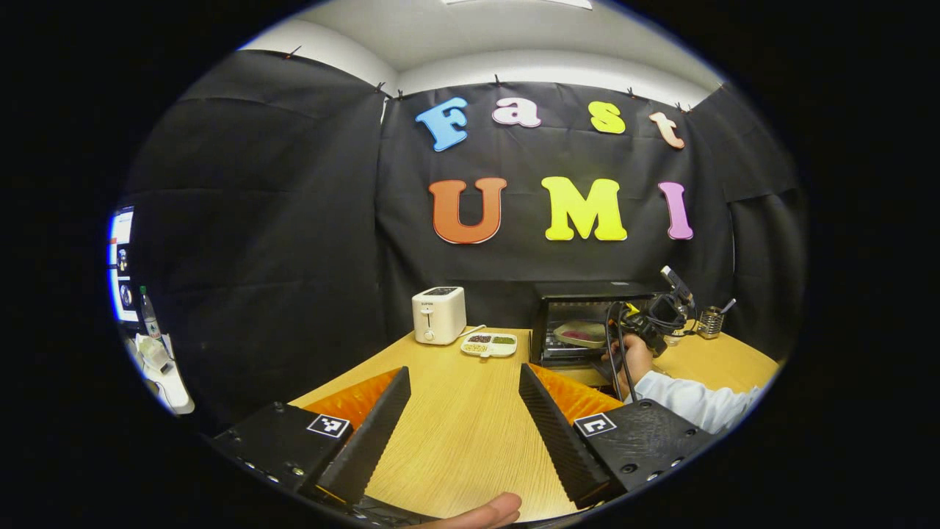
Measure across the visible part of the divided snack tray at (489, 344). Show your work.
Physical span ≈ 15.0 cm
Edge pixels: (460, 345), (516, 345)
Apparent span = 516 - 460 = 56 px
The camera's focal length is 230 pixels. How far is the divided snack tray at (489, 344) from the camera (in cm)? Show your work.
Depth = focal length × physical span / apparent span = 230 × 15.0 / 56 = 61.6 cm
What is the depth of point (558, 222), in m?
0.812
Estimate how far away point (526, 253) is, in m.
0.838
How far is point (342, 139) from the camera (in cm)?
70.5
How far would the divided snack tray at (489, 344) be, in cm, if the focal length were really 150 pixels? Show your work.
Depth = focal length × physical span / apparent span = 150 × 15.0 / 56 = 40.2 cm
